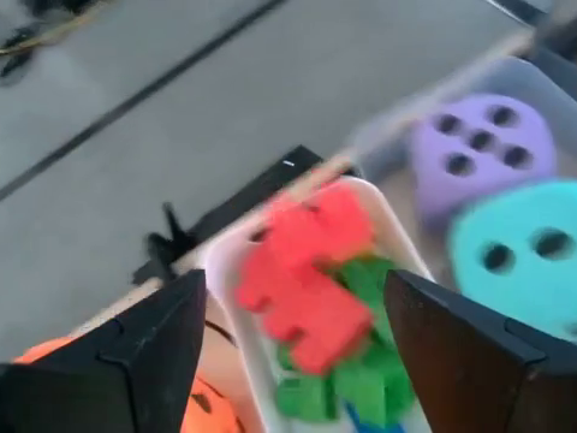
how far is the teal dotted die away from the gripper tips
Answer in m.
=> around 0.165 m
